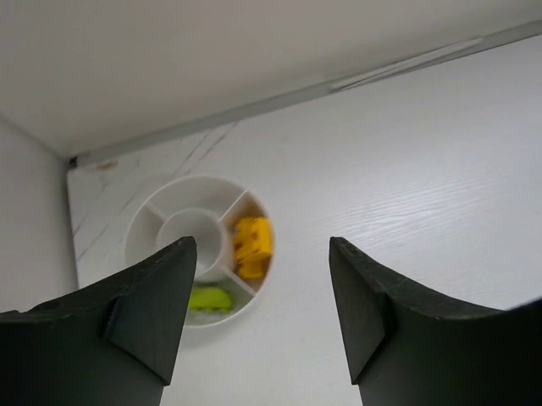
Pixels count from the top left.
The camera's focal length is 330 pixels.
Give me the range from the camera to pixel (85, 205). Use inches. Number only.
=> 17.3
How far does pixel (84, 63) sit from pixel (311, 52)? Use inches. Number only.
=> 10.6
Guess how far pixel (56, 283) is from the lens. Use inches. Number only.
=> 15.0
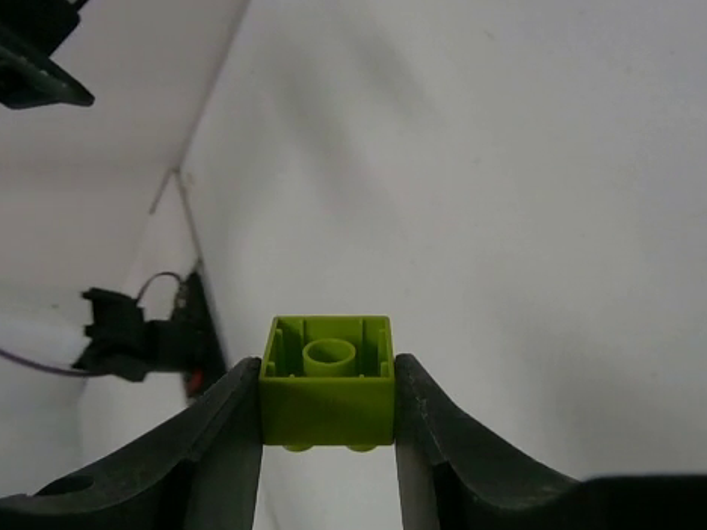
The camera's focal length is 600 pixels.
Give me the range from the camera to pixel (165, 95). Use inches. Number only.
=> 31.1
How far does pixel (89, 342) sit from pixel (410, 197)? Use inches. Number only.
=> 14.6
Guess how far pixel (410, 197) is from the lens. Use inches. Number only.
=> 17.2
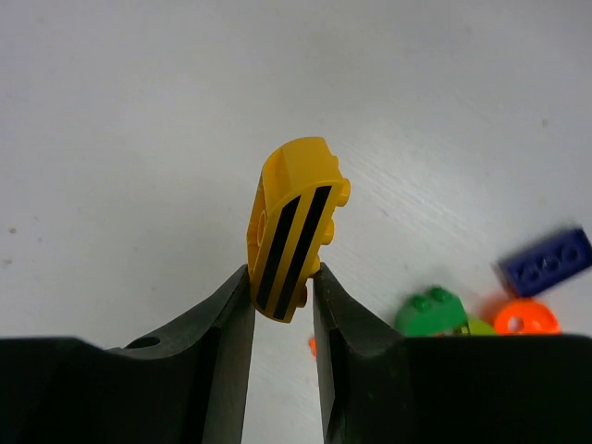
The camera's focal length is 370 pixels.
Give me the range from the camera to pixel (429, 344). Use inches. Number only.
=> 1.3
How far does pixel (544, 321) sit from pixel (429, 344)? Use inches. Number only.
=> 11.2
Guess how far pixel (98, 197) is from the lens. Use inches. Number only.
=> 11.6
